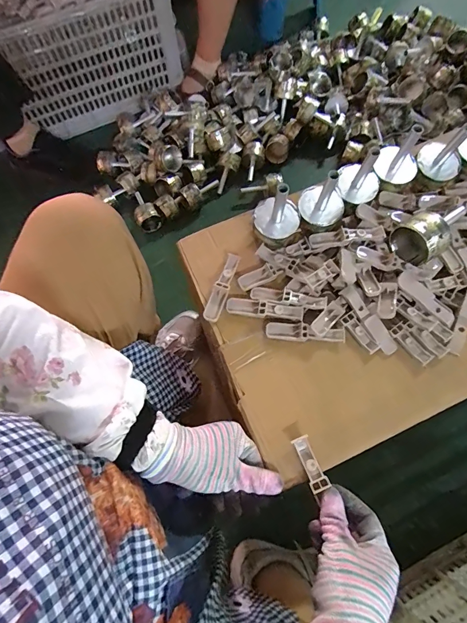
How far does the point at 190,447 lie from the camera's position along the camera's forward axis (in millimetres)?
368

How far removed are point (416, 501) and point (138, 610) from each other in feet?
1.972

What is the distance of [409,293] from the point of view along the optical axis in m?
0.451

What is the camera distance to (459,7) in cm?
145.3

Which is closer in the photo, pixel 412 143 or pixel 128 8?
pixel 412 143

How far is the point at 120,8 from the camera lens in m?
0.873

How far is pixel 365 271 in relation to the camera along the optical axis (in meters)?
0.474

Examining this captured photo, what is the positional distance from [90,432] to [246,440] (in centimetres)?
16.8

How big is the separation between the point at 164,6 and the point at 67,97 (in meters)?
0.379

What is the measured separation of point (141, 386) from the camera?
360 mm

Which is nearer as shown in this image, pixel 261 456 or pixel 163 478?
pixel 163 478

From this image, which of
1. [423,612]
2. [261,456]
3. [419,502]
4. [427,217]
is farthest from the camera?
[419,502]

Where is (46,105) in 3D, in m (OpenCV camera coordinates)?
(-0.555, -0.611, 1.048)

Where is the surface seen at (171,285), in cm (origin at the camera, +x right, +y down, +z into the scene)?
(-14.9, -6.2, 85.6)

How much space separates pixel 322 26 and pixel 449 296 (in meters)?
1.109

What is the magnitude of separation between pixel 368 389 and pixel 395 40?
3.525ft

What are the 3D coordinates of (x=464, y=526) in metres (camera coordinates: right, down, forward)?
(0.439, 0.410, 0.673)

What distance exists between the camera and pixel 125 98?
109.5 centimetres

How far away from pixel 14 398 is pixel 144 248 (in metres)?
0.664

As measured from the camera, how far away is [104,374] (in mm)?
361

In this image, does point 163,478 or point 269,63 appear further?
point 269,63

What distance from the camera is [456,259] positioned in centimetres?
47.8

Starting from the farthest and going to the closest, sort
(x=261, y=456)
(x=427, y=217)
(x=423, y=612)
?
(x=423, y=612)
(x=427, y=217)
(x=261, y=456)
